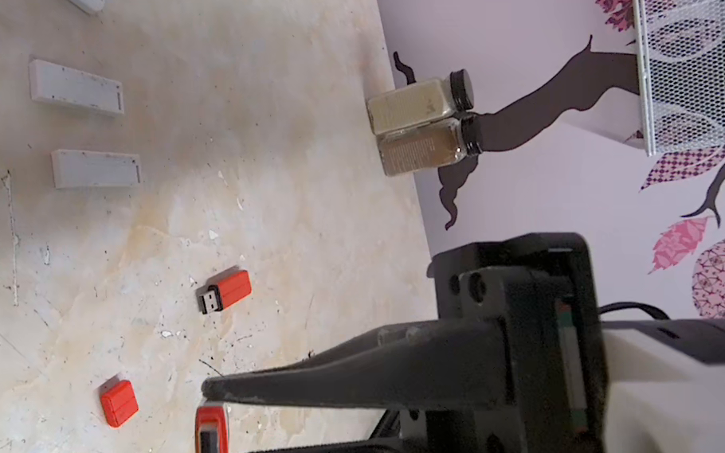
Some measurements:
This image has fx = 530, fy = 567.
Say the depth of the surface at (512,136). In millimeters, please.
815 mm
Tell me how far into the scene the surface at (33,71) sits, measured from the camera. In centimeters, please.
22.9 cm
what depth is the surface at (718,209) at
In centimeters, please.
76.7 cm
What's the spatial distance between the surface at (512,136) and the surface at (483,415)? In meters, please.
0.690 m
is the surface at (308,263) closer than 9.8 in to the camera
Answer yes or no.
no
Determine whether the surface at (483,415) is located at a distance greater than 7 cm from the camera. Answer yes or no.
yes
